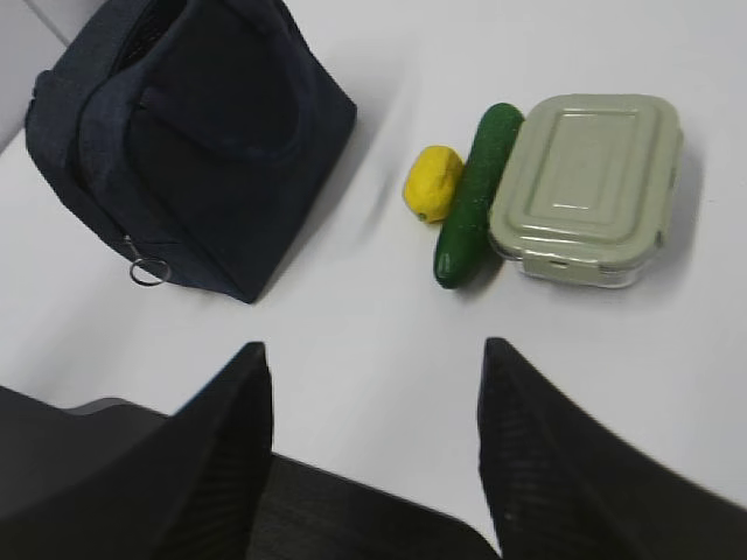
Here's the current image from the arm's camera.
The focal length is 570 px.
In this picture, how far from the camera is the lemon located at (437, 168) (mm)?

439 mm.

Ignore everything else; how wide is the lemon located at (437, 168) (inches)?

1.5 in.

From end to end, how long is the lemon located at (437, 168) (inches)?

2.4 in.

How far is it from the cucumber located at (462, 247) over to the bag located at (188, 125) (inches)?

8.1 in.

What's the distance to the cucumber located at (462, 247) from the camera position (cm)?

39.5 cm.

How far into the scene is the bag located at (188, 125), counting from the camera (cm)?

39.0 cm.

